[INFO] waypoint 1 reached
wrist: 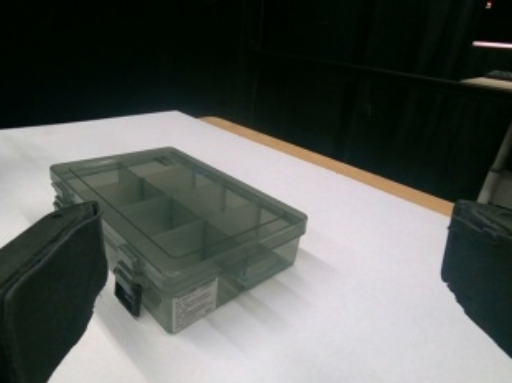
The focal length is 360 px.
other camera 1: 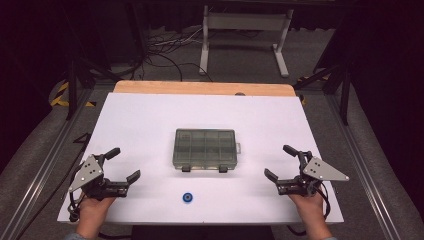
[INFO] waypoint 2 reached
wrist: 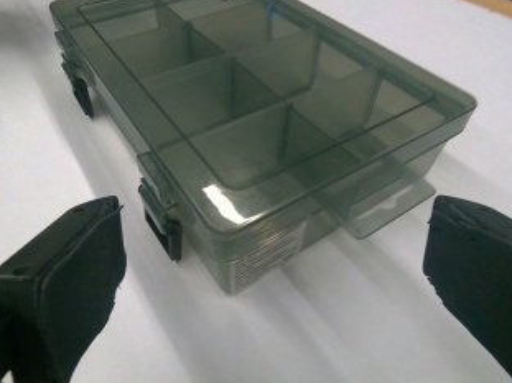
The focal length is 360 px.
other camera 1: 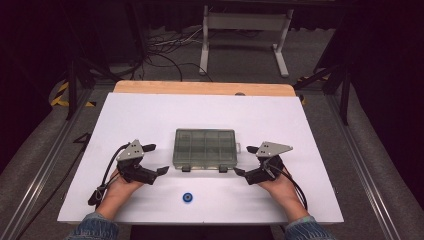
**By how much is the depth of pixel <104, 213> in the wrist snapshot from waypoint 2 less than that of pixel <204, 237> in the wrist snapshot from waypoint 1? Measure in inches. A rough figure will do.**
7 in

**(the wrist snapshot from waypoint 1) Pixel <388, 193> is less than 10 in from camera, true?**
no

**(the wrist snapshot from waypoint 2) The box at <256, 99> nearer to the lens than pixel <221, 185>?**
no

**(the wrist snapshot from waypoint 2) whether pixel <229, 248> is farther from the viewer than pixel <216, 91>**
no

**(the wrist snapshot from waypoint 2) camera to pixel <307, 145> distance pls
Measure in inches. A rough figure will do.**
6 in

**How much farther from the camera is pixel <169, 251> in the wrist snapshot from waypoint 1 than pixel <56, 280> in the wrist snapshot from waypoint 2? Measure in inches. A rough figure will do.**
7 in

